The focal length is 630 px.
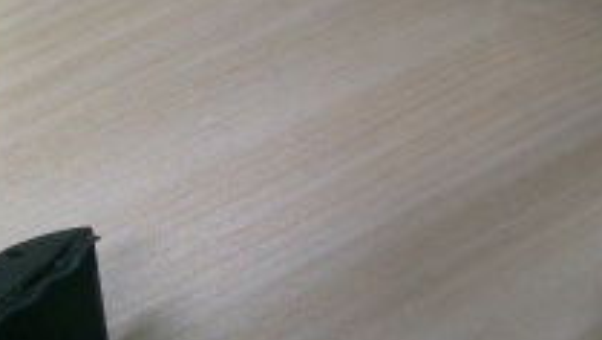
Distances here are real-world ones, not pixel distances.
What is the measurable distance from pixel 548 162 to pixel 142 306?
0.252 ft

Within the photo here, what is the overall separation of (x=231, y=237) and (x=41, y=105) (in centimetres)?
4.8

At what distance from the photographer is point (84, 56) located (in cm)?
13.2

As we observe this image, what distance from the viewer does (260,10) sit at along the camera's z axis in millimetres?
136

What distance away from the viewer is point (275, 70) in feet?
0.420

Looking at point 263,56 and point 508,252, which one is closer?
point 508,252

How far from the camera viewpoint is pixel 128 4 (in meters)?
0.139

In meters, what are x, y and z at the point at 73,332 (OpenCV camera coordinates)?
(-0.028, 0.021, 0.079)

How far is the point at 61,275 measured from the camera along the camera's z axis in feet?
0.255

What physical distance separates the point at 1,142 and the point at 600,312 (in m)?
0.112

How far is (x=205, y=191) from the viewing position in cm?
11.5

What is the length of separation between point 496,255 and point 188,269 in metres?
0.053

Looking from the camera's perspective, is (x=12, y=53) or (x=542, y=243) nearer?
(x=542, y=243)

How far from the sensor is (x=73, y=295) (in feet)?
0.260

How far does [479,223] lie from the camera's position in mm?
109

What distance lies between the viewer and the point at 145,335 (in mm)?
102

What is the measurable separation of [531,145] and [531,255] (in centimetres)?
2.3

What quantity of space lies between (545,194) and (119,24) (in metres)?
0.092

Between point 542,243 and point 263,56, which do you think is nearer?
point 542,243

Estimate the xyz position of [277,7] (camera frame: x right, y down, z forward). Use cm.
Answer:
(-0.5, -3.4, 13.6)

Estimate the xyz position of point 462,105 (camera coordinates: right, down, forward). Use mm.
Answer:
(32, -13, 122)
